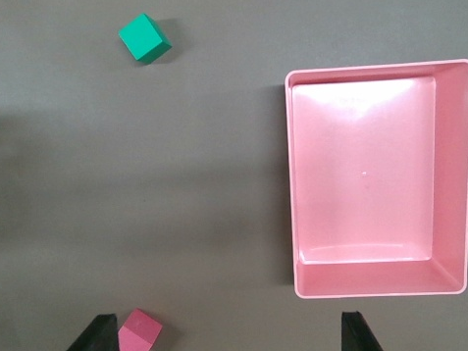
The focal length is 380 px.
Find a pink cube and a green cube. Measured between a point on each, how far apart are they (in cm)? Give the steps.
Pink cube: at (138, 332), depth ≈ 64.0 cm
Green cube: at (142, 36), depth ≈ 55.2 cm
Difference in the image plane ≈ 47.0 cm
Depth difference = 64.0 - 55.2 = 8.8 cm
Total distance = √(difference in the image plane² + depth difference²) = √(47.0² + 8.8²) = 47.8 cm
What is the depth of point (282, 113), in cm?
60.6
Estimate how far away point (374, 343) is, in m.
0.121
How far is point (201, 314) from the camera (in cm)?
68.2
